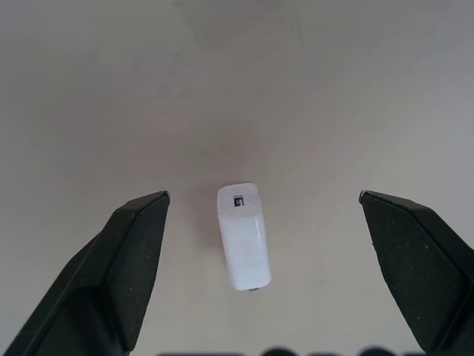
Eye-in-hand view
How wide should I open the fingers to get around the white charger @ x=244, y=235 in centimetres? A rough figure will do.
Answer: 2cm
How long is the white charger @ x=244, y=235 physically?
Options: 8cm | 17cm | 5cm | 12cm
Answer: 5cm
